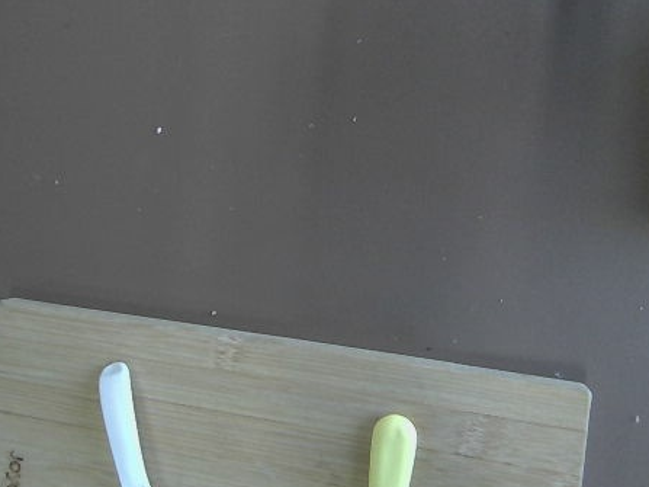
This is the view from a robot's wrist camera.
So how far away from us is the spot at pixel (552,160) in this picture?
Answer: 34.9 cm
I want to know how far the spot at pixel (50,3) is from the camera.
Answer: 39.6 cm
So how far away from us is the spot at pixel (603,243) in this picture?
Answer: 34.6 cm
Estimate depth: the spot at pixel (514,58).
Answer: 35.0 cm
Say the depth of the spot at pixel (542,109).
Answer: 34.9 cm
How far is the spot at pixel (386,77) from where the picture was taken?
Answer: 36.2 cm
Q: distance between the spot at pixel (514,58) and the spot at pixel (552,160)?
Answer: 5.7 cm
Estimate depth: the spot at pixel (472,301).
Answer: 35.8 cm
